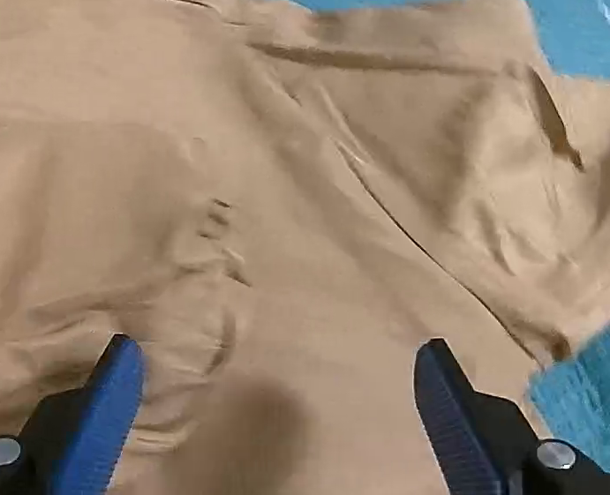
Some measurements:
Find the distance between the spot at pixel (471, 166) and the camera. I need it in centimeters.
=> 20.2 cm
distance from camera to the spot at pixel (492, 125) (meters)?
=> 0.208 m
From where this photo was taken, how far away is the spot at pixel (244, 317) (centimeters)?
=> 17.3 cm
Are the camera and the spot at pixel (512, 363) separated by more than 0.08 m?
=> Yes
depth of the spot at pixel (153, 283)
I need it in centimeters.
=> 16.8 cm
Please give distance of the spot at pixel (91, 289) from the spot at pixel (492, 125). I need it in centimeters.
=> 16.3 cm
